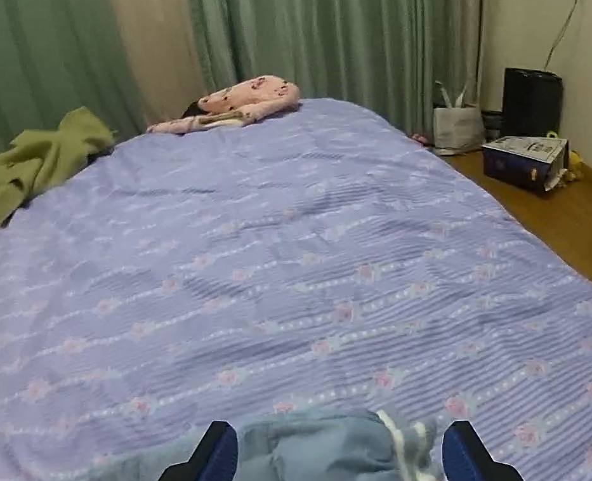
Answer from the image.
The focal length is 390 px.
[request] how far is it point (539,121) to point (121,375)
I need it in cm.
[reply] 224.8 centimetres
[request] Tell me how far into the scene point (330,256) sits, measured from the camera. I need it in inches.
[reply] 18.0 inches
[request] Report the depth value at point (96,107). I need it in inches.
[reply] 69.3 inches
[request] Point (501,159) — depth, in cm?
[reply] 169.8 centimetres
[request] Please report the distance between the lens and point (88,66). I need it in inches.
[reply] 64.0 inches
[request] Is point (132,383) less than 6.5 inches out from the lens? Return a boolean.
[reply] false
